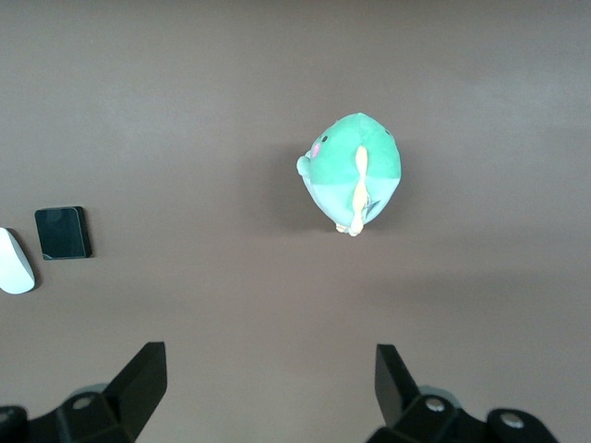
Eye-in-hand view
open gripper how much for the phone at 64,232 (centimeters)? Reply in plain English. The phone at 64,232 measures 8.0 cm across.
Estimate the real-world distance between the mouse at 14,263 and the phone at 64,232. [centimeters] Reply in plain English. The real-world distance between the mouse at 14,263 and the phone at 64,232 is approximately 10.7 cm.
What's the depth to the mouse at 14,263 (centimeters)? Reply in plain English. In camera coordinates, the mouse at 14,263 has a depth of 58.5 cm.
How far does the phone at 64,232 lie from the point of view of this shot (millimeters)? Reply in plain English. The camera sees the phone at 64,232 at a depth of 571 mm.
